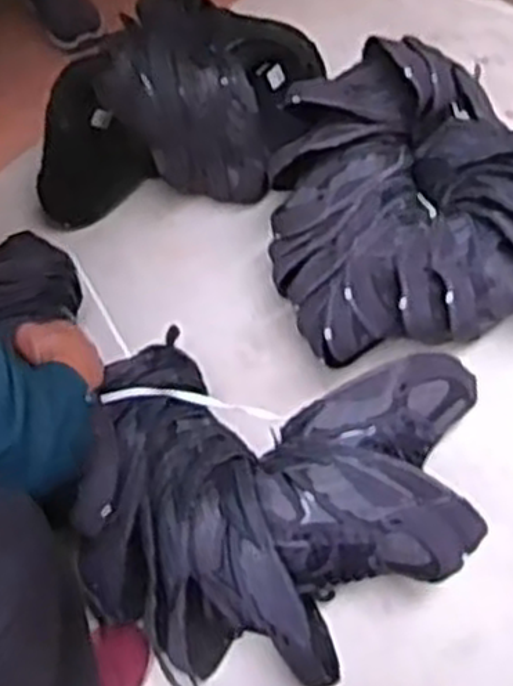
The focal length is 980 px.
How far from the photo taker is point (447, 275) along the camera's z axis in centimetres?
108.7

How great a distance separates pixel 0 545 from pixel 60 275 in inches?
25.15

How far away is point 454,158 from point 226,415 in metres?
0.463

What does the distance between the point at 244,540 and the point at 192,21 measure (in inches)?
33.87

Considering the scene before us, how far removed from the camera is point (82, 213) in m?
1.431

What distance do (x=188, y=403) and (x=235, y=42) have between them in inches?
23.20

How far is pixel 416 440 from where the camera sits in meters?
1.011

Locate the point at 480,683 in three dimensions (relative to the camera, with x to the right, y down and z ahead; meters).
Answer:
(0.214, 0.323, 0.960)

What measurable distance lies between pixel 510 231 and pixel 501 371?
176mm

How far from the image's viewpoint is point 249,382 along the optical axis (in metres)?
1.263

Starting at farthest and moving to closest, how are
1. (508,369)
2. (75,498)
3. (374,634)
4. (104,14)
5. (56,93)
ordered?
(104,14)
(56,93)
(508,369)
(374,634)
(75,498)

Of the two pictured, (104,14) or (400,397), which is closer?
(400,397)

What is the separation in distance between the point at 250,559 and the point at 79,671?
0.676 feet

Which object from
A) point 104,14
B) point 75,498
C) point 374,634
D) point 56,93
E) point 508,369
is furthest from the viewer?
point 104,14

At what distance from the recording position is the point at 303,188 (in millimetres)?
1242

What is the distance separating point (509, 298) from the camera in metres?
1.145

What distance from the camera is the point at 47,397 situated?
0.761 m

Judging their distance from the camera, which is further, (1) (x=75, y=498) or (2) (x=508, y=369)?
(2) (x=508, y=369)

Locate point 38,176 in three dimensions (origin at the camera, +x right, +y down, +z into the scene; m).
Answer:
(-0.320, -0.245, 1.432)

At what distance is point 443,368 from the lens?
40.10 inches

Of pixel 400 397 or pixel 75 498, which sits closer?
pixel 75 498

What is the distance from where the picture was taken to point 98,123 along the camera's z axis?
1.449m

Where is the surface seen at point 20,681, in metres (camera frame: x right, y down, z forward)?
(-0.154, 0.219, 0.663)
